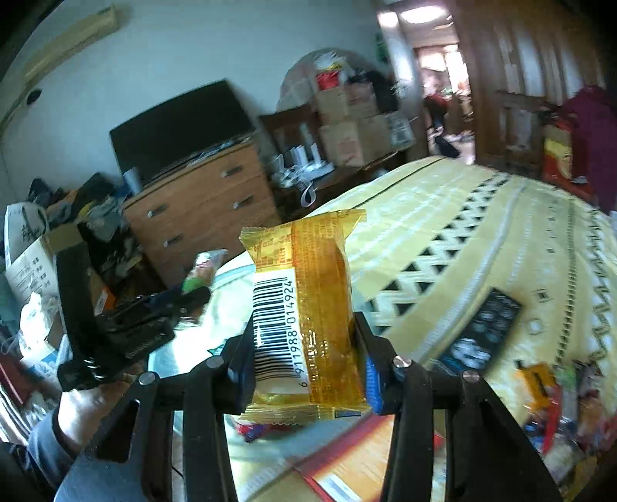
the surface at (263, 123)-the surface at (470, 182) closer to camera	surface at (470, 182)
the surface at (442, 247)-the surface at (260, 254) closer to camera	surface at (260, 254)
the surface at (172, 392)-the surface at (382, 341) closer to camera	surface at (172, 392)
